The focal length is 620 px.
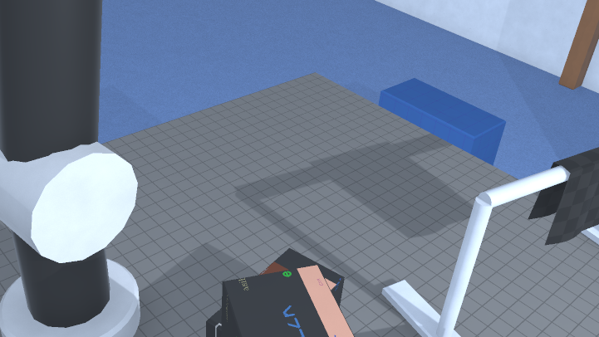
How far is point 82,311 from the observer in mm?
564

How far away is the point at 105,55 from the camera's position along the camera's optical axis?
2.620 meters

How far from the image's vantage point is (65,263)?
0.526 metres

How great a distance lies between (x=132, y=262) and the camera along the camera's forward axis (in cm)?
69.2

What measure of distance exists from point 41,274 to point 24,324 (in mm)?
70

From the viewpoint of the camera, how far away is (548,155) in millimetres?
2232

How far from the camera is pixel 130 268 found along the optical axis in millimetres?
684

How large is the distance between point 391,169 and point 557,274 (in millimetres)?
260

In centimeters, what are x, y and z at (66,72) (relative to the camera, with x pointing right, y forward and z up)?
(-16.7, 44.4, 6.9)

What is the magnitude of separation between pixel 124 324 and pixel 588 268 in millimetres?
535

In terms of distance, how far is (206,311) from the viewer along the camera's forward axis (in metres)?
0.642

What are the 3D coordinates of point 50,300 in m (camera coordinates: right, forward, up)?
(-0.219, 0.546, -0.116)

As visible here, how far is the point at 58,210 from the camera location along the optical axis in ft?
1.543

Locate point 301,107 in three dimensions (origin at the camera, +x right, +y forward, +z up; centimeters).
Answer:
(0.3, 102.3, 10.0)

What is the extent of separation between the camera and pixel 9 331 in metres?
0.557
